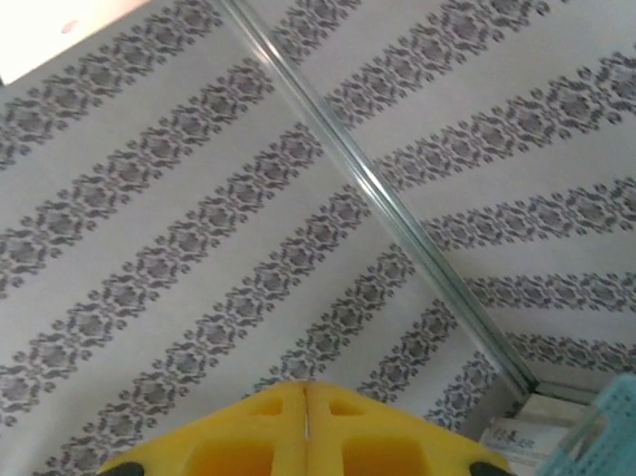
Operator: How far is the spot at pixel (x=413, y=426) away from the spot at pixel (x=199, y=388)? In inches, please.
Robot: Around 29.1 inches.
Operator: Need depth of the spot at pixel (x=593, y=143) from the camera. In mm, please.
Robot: I'd estimate 558 millimeters.
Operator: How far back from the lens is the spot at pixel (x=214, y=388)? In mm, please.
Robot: Roughly 770 millimeters.
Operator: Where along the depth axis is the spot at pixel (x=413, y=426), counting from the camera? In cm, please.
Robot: Estimated at 7.5 centimeters.
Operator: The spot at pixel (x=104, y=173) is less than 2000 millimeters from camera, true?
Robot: yes
